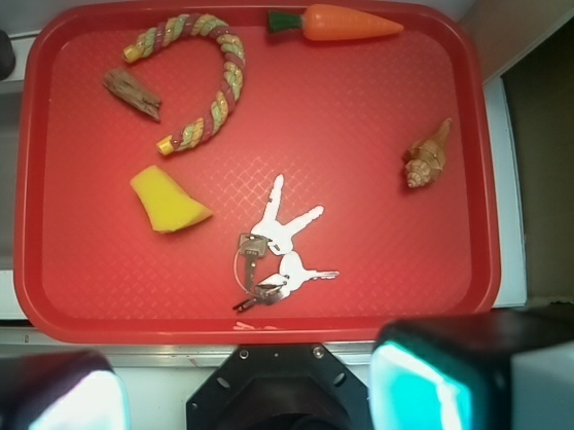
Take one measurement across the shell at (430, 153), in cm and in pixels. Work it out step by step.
Actual size: about 3.6 cm
Endpoints: (408, 150), (446, 156)
Size in the image = sqrt((446 - 408)^2 + (156 - 150)^2) = 38 px
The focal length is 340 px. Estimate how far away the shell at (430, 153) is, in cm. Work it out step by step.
Depth = focal length * actual size / size in the image = 340 * 3.6 / 38 = 32.2 cm
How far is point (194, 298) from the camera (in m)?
0.308
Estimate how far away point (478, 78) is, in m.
0.311
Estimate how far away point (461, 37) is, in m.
0.313
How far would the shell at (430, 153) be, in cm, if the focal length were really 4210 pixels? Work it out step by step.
Depth = focal length * actual size / size in the image = 4210 * 3.6 / 38 = 398.8 cm
